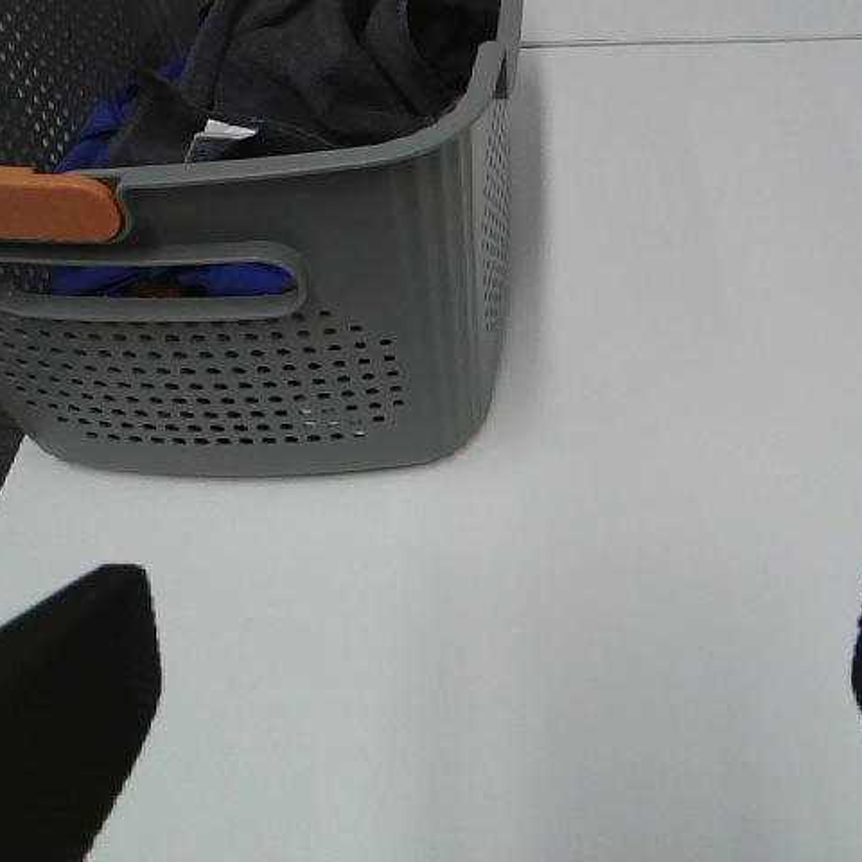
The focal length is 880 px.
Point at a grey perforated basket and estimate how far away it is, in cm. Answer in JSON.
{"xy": [245, 343], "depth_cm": 35.2}
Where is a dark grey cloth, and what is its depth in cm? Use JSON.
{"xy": [324, 61], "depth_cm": 49.6}
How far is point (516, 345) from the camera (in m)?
0.489
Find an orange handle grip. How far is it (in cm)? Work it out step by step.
Position in the image: (27, 202)
Endpoints: (27, 240), (32, 170)
Span in pixels = √((32 - 27)² + (240 - 170)²) = 70 px
True span ≈ 2.4 cm
Depth = focal length · true span / span in pixels = 880 · 2.4 / 70 = 30.2 cm
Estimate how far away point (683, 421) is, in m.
0.451
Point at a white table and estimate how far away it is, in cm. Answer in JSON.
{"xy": [746, 360], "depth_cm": 47.6}
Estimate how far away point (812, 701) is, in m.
0.358
